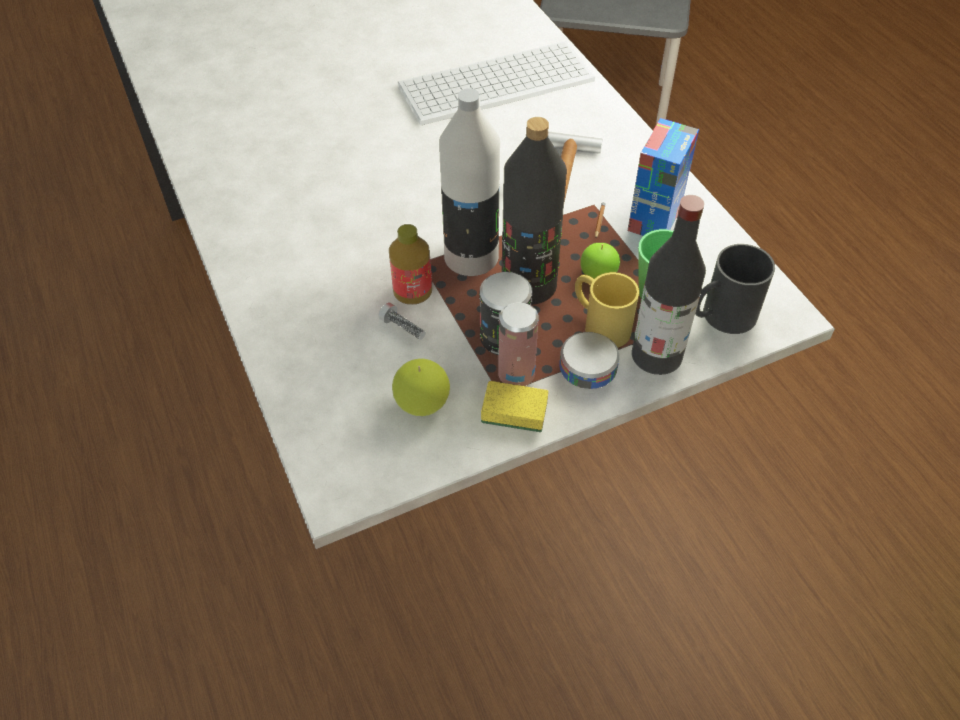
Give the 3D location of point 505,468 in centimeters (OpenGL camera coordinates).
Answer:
(3.5, -15.0, -129.0)

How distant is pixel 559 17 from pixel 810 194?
3.163ft

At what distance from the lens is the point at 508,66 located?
1.809 meters

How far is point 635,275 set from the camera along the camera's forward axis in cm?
148.7

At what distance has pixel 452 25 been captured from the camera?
1.927m

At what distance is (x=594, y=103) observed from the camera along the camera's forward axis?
1.764 m

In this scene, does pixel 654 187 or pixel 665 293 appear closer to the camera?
pixel 665 293

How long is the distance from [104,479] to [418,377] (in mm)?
1369

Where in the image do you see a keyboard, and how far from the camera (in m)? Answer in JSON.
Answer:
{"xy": [496, 81], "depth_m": 1.780}

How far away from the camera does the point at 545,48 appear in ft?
6.056

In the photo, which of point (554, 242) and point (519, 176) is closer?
point (519, 176)

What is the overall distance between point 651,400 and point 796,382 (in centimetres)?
129.6

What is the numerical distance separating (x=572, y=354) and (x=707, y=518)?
1.060 m

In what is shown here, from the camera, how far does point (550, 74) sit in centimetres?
179.3

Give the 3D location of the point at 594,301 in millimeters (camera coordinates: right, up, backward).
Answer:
(164, 84, -1337)

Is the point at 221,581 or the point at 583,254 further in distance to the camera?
the point at 221,581

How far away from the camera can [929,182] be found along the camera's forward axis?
297.5 cm

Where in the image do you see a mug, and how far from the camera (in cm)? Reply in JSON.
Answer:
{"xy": [733, 297], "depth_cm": 135.4}

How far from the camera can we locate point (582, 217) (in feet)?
5.149
